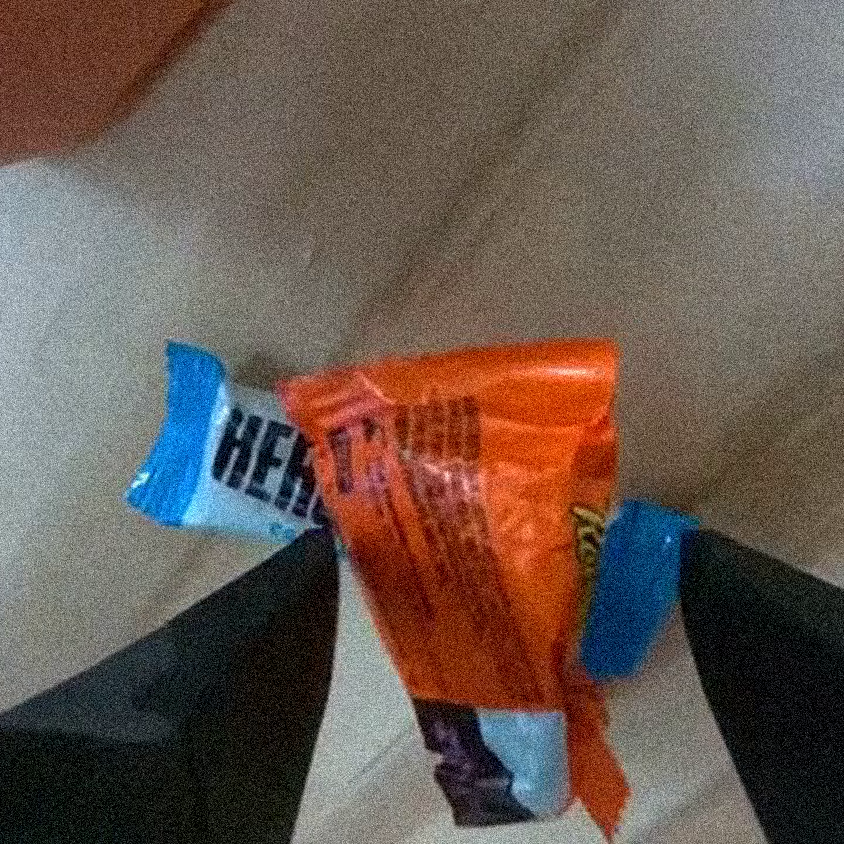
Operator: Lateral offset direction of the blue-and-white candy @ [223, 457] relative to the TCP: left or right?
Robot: left
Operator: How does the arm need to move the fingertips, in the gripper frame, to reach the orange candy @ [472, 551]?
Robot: 0.6 cm left; 0.9 cm up; 1.4 cm back
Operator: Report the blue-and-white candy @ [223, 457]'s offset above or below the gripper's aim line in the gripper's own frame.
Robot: 0.7 cm up
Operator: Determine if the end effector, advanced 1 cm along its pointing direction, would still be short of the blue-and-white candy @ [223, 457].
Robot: yes
